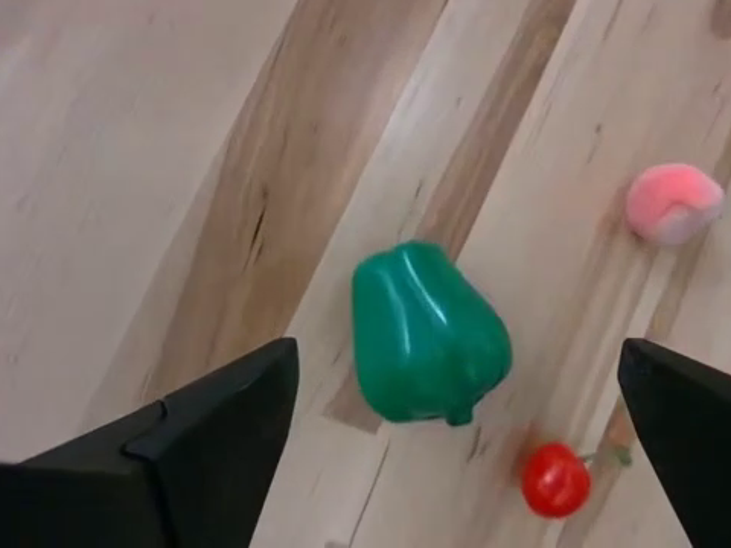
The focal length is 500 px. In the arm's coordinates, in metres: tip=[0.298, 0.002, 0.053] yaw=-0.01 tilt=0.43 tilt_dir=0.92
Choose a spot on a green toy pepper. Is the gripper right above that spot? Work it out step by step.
Green toy pepper: at (433, 356)
Going straight down, the gripper lands at: (430, 345)
Offset right in the image ≈ 0.001 m
Offset up in the image ≈ -0.004 m
Image right, in the arm's axes = (cos(yaw), sin(yaw)) = (cos(-0.01), sin(-0.01)) = (1.000, -0.010)
Image up, in the arm's axes = (-sin(yaw), cos(yaw)) = (0.010, 1.000)
Move = offset right × image right + offset up × image up = 0.001 × (1.000, -0.010) + (-0.004) × (0.010, 1.000) = (0.001, -0.004) m
New position = tip + move = (0.298, 0.002) + (0.001, -0.004) = (0.299, -0.002) m
Distance to move = √(0.001² + (-0.004)²) = 0.004 m
Lined up (within 0.02 m)? 0.004 < 0.02, so yes
